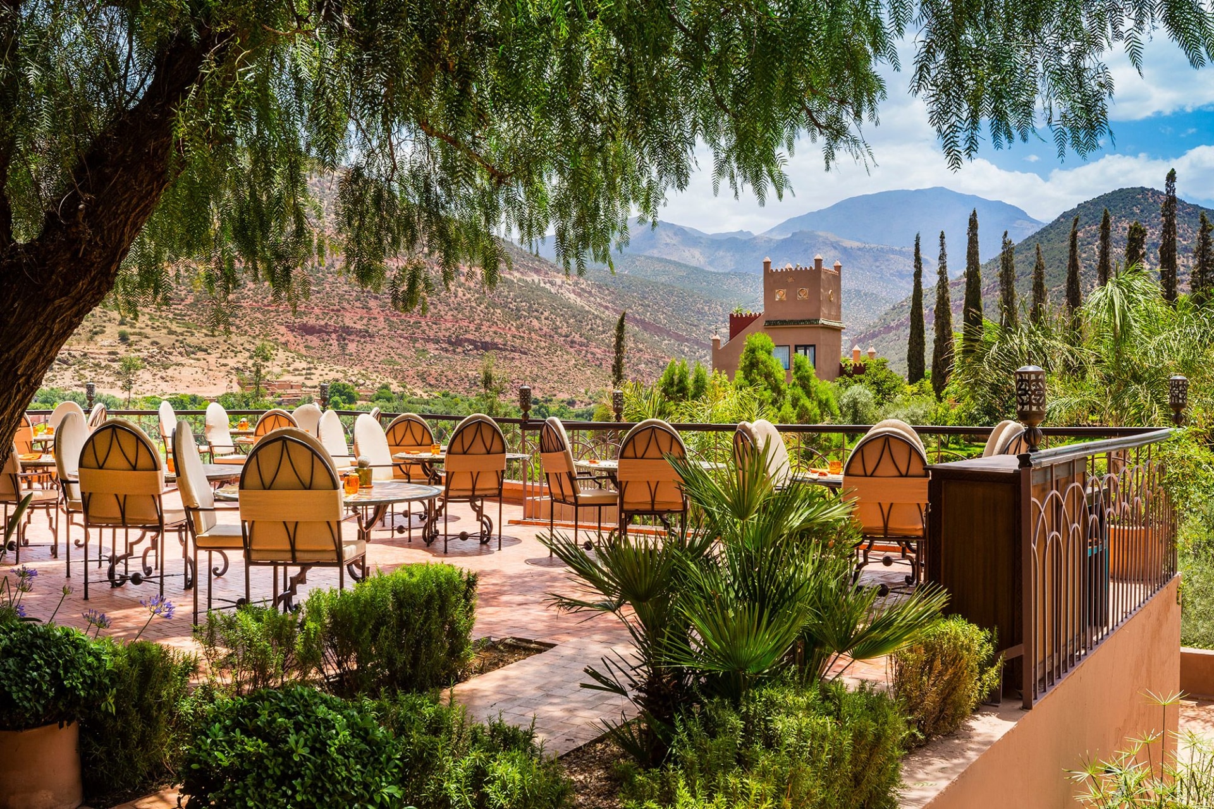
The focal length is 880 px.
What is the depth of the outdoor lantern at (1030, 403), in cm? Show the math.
Edge pixels: (1030, 365), (1032, 452)
True size ≈ 36.3 cm
Size in pixels = √((1032 - 1030)² + (452 - 365)²) = 87 px
Depth = focal length × true size / size in pixels = 880 × 36.3 / 87 = 367.2 cm
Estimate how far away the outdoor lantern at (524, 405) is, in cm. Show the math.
Edge pixels: (525, 384), (525, 421)
True size ≈ 37.1 cm
Size in pixels = 421 - 384 = 37 px
Depth = focal length × true size / size in pixels = 880 × 37.1 / 37 = 882.4 cm
